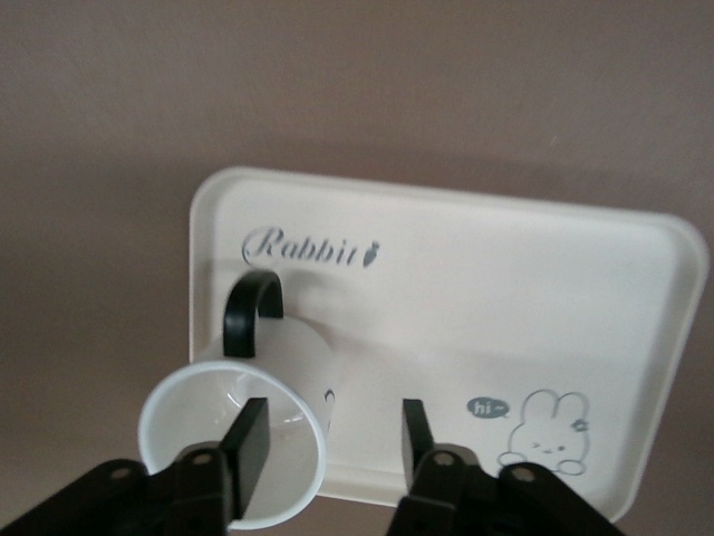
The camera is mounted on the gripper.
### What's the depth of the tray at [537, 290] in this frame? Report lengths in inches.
10.6 inches

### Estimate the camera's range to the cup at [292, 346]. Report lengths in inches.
9.7 inches

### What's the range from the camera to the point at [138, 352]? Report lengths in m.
0.303 metres

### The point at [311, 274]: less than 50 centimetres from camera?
Yep

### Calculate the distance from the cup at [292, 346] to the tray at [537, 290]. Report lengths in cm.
15.3 centimetres

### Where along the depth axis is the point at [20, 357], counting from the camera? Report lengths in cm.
31.2 centimetres

